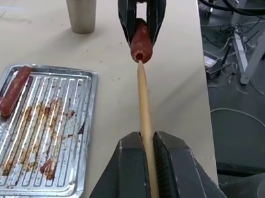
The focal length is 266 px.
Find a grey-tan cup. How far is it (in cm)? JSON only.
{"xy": [81, 7], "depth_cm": 46.1}
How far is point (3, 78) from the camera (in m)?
0.382
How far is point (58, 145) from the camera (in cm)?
30.4
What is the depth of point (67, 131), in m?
0.319
